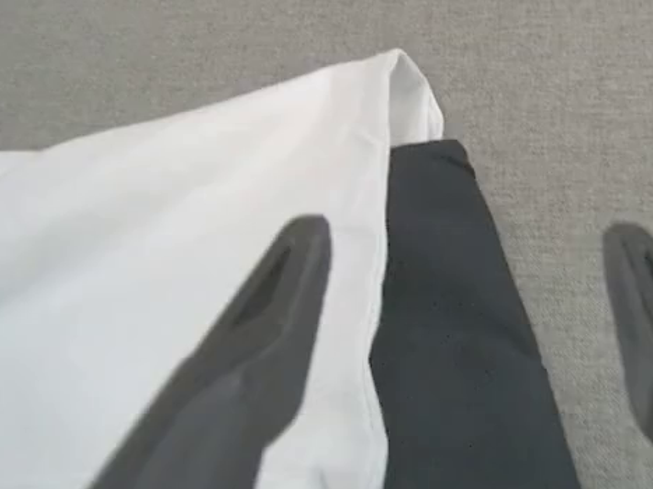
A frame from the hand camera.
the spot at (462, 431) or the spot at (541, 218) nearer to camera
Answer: The spot at (462, 431)
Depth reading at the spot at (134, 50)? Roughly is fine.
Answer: 0.33 metres
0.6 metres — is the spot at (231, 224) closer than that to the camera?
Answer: Yes
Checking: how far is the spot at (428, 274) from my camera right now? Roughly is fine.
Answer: 0.21 metres
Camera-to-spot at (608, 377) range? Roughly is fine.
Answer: 0.19 metres
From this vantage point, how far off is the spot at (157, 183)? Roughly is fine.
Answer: 0.25 metres
